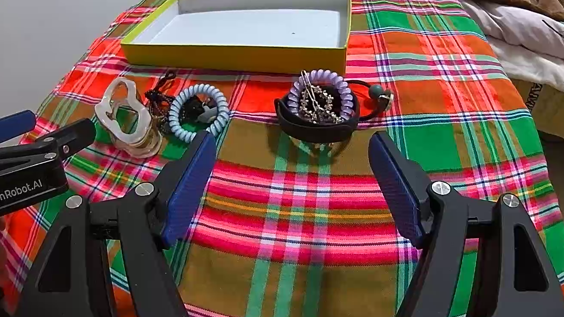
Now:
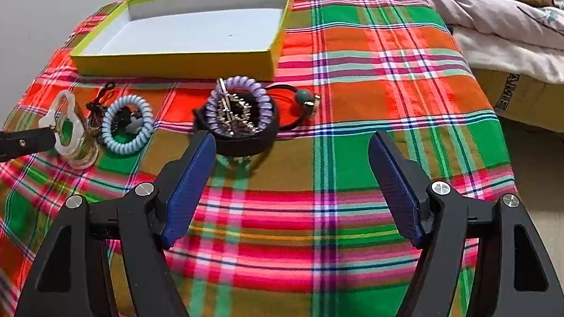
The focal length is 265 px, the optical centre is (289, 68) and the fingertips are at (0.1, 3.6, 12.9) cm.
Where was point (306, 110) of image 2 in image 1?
[380, 103]
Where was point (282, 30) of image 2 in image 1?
[348, 31]
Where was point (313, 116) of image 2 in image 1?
[385, 109]
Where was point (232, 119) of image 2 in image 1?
[316, 108]
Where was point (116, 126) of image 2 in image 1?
[183, 115]
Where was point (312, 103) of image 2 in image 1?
[387, 97]
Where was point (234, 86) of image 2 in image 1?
[318, 78]
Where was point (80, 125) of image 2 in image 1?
[146, 113]
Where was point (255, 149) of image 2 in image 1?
[340, 136]
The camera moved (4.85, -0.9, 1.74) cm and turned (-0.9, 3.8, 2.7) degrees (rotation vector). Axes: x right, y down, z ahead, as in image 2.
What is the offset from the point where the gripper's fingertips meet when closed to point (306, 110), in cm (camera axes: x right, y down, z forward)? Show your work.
In image 1: (380, 103)
Lens distortion: too large to triangulate
Depth by eye ≈ 19.0 cm
Right of the camera = (x - centre x) * depth / focal length = (306 - 289) * 19.0 / 265 = 1.2 cm
Down from the camera = (y - centre y) * depth / focal length = (110 - 68) * 19.0 / 265 = 3.0 cm
Offset = (right, down, depth) - fingertips = (1.2, 3.0, 19.0) - (0.1, 3.6, 12.9) = (1.1, -0.6, 6.1) cm
Between the fingers? no
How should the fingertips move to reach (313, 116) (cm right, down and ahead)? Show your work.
In image 1: (385, 109)
Lens distortion: too large to triangulate
Depth by eye ≈ 19.5 cm
Right of the camera = (x - centre x) * depth / focal length = (313 - 289) * 19.5 / 265 = 1.8 cm
Down from the camera = (y - centre y) * depth / focal length = (116 - 68) * 19.5 / 265 = 3.5 cm
Offset = (right, down, depth) - fingertips = (1.8, 3.5, 19.5) - (0.1, 3.6, 12.9) = (1.7, -0.1, 6.6) cm
Between the fingers? no
